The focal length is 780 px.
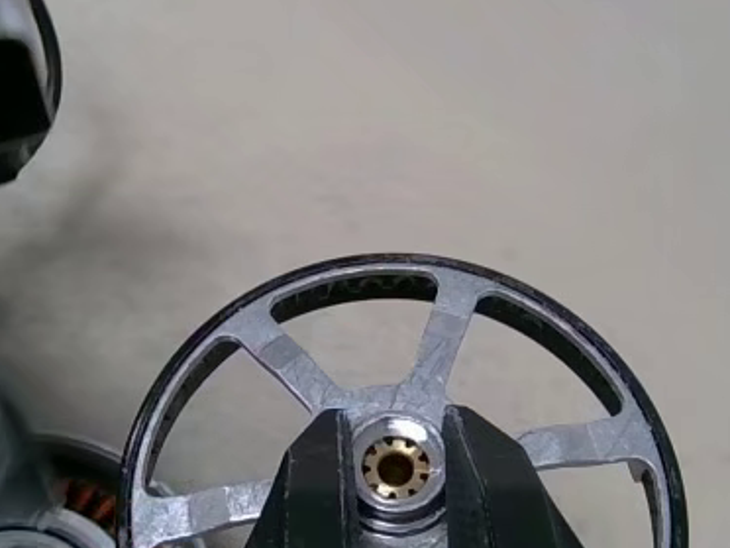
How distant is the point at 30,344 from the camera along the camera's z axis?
0.203 metres

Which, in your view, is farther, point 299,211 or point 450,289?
point 299,211

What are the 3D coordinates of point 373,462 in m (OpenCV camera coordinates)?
(0.001, 0.024, 0.097)

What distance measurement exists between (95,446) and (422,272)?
0.105 metres

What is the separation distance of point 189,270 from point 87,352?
0.150 feet

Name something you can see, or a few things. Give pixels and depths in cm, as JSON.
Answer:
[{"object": "spoked rotor", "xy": [407, 440], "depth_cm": 9.8}]

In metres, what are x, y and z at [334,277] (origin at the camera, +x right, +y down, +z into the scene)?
(-0.004, 0.001, 0.110)

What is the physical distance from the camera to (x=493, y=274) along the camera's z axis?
110mm

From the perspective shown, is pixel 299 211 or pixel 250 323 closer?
pixel 250 323

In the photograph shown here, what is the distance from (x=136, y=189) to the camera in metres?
0.261

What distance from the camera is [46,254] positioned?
0.752 feet

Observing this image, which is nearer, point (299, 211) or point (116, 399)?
point (116, 399)

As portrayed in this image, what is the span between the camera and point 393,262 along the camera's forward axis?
0.371ft

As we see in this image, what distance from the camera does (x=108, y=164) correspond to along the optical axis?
26.6 centimetres

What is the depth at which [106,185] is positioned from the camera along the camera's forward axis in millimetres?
258

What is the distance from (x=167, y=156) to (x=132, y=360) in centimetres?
9.4

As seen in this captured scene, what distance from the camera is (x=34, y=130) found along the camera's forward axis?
0.619 ft

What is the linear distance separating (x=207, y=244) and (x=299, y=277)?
0.485 feet
